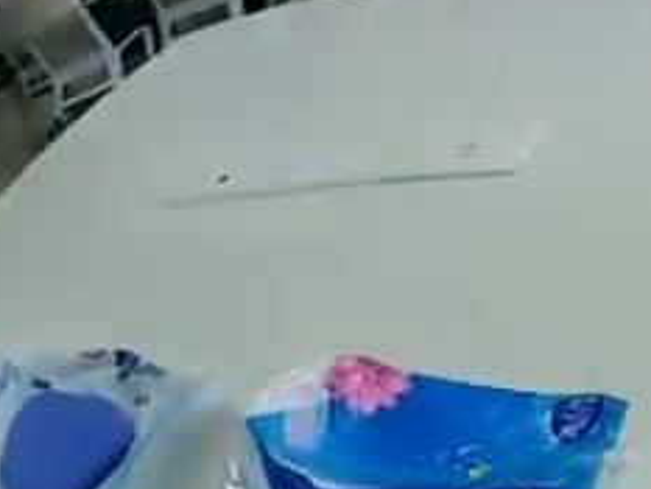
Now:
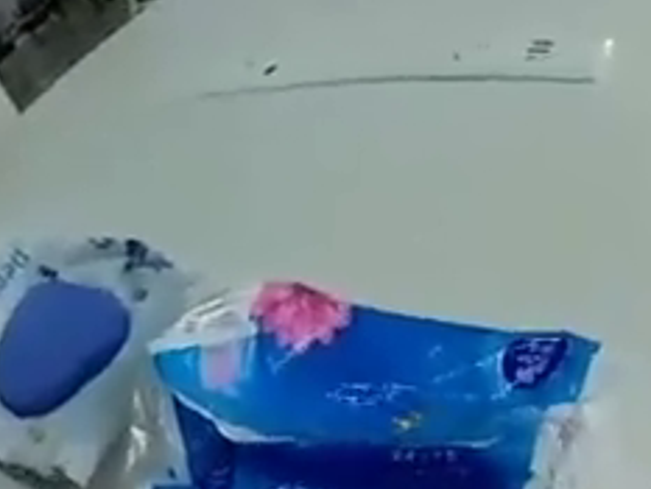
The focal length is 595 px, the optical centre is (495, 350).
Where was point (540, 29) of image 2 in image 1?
[470, 123]
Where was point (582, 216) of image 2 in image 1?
[531, 295]
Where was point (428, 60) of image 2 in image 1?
[373, 160]
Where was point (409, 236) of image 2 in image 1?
[383, 327]
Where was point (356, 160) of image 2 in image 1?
[323, 262]
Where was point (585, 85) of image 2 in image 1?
[514, 176]
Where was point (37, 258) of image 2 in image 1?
[28, 371]
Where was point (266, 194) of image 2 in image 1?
[245, 298]
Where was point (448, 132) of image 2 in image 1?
[402, 229]
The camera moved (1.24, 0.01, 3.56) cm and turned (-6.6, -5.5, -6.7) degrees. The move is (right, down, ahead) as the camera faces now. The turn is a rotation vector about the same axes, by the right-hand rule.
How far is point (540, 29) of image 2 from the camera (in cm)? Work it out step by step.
Match in image 1: (470, 123)
Lens distortion: too large to triangulate
Estimated depth ≈ 33.1 cm
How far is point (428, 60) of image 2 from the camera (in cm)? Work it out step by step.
Match in image 1: (373, 160)
Lens distortion: too large to triangulate
Estimated depth ≈ 32.8 cm
